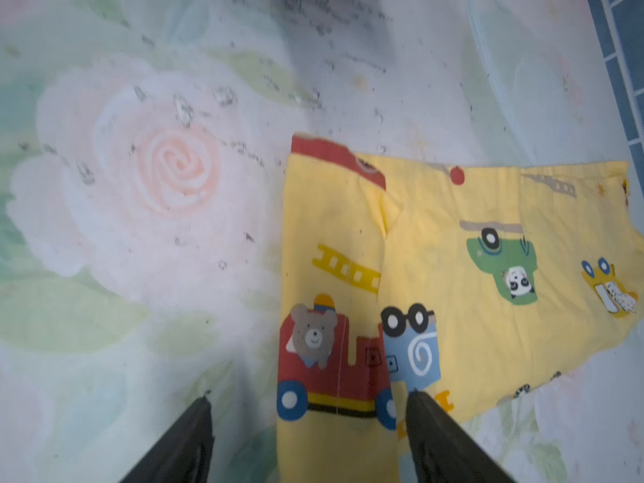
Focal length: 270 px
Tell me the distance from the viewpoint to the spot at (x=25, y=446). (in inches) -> 3.8 inches
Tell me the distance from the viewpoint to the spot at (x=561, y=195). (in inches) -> 12.2 inches
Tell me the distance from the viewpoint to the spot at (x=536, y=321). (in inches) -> 9.7 inches
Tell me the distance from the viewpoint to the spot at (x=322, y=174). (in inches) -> 6.2 inches
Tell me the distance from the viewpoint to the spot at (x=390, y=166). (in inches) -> 8.0 inches
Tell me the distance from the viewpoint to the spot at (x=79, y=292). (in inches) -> 4.4 inches
